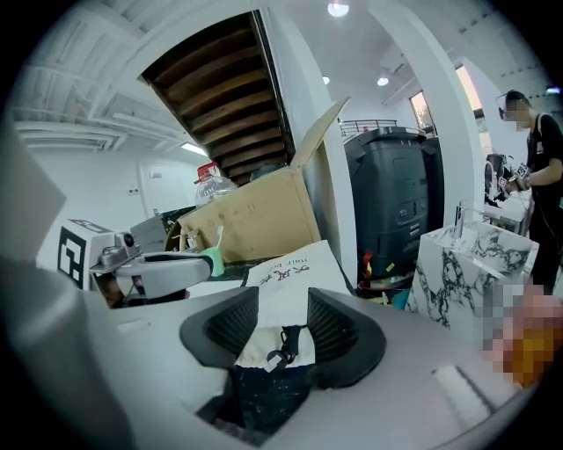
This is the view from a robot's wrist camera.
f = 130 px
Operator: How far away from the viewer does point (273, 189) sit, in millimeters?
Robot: 387 millimeters
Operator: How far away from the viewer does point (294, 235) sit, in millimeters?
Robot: 446 millimeters
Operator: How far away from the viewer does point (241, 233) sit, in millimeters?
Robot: 458 millimeters
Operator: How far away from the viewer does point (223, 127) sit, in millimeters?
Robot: 1558 millimeters
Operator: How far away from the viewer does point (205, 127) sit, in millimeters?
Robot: 1427 millimeters
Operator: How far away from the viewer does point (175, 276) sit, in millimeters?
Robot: 100 millimeters
